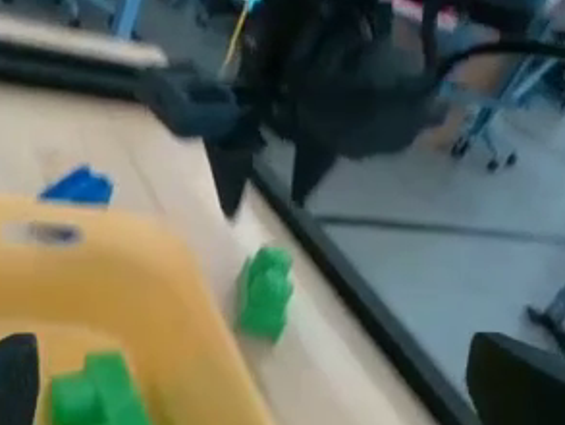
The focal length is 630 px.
Euclidean the surface at (x=405, y=209)–the surface at (x=484, y=288) (cm): 56
Euclidean the surface at (x=351, y=196)–the surface at (x=413, y=277) (cm): 56
Euclidean the surface at (x=85, y=296)–the surface at (x=365, y=207) (cm): 258
camera depth of the surface at (x=89, y=176) (cm): 44
